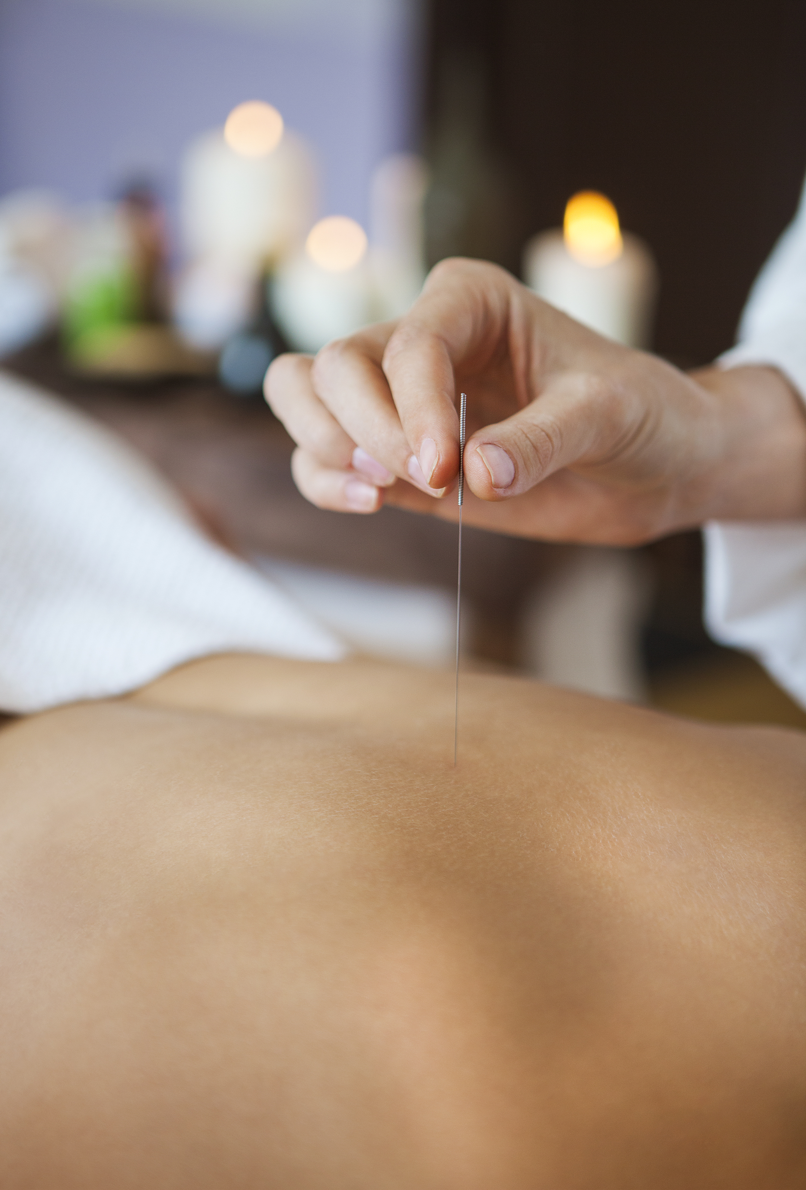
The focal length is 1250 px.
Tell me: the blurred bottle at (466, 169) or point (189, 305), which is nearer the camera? blurred bottle at (466, 169)
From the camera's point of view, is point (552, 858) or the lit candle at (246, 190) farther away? lit candle at (246, 190)
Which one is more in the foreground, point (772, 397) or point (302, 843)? point (302, 843)
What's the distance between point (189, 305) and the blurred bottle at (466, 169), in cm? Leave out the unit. 21.2
